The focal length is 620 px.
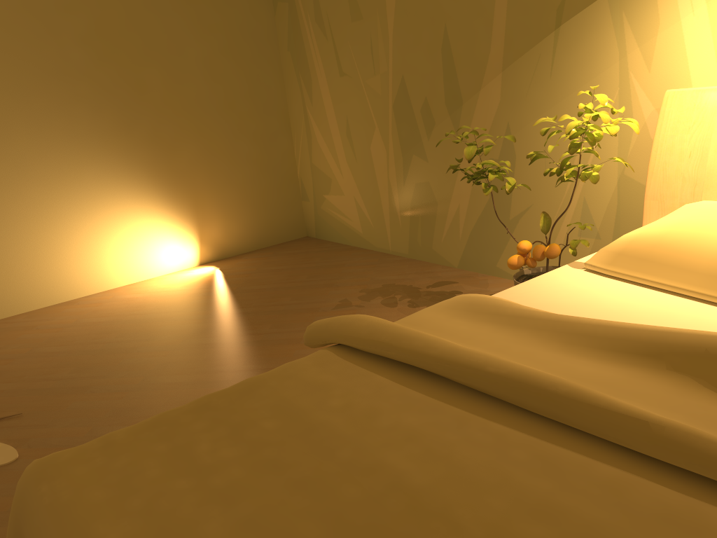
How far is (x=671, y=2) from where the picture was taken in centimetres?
223

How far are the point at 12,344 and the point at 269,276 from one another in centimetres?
142

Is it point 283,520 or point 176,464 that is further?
point 176,464

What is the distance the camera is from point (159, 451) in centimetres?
117

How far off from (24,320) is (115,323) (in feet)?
2.20

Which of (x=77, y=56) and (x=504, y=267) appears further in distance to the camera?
(x=77, y=56)

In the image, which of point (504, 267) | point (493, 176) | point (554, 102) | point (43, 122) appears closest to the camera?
point (493, 176)

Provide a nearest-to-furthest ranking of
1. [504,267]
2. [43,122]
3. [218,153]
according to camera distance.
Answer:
[504,267], [43,122], [218,153]

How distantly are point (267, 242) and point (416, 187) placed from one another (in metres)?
1.43

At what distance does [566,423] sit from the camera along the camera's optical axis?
107 cm

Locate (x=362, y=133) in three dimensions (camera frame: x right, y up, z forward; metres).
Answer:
(0.02, 0.85, 3.89)

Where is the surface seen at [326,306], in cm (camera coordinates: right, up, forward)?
(-16, -19, 315)

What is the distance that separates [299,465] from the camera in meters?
1.06

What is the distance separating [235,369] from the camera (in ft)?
8.31

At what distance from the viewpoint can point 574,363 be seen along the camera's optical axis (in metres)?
1.31

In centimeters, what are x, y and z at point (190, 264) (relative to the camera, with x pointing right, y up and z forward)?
(-115, 3, 426)

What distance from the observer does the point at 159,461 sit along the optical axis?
1.13 metres

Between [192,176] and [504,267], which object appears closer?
[504,267]

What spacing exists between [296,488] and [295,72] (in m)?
3.75

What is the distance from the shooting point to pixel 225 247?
4.39 m

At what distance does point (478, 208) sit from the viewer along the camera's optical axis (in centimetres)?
325

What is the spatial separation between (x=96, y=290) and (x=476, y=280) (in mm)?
2368

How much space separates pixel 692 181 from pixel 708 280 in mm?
666
